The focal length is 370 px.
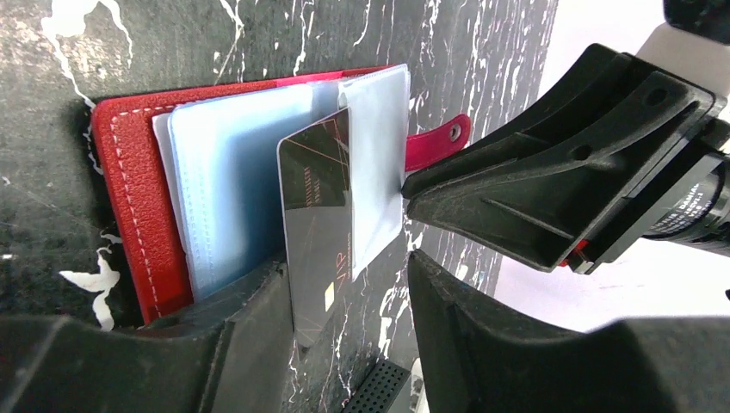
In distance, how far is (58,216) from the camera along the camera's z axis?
0.273ft

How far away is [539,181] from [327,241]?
10.6 centimetres

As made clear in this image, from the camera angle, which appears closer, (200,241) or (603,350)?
(603,350)

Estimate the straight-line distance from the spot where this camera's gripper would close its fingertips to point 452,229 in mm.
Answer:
69

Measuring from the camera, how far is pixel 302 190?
0.386 ft

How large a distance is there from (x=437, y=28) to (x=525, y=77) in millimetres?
357

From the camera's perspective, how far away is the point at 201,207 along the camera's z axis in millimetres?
103

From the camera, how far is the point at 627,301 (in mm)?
651

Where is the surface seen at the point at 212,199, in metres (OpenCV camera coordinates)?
(-0.042, -0.003, 0.106)

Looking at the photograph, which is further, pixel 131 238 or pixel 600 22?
pixel 600 22

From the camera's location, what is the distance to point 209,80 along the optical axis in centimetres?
10.8

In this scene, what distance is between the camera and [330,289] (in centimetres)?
15.4

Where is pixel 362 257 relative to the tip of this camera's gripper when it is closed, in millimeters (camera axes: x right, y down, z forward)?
(5, 6, 34)

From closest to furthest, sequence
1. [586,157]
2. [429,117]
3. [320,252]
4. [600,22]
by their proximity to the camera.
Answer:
[320,252] → [586,157] → [429,117] → [600,22]

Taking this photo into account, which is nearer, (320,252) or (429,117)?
(320,252)

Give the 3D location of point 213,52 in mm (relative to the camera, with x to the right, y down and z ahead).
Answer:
(-42, -46, 107)

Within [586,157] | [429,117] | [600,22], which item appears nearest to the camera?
[586,157]

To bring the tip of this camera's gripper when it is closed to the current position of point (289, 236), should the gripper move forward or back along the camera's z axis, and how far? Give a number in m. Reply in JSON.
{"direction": "back", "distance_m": 0.034}

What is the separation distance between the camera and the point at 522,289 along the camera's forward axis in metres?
0.740

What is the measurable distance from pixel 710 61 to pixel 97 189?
233 millimetres

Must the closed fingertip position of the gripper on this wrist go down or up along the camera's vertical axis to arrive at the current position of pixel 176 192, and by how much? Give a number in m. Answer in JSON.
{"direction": "up", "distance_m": 0.022}

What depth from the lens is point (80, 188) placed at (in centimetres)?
8.6

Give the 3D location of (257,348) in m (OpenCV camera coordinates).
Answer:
(-0.023, 0.032, 0.086)

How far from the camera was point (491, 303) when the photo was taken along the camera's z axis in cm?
9.0

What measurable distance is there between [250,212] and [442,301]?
0.218 feet

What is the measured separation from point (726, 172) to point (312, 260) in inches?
7.96

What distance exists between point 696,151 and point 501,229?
85 millimetres
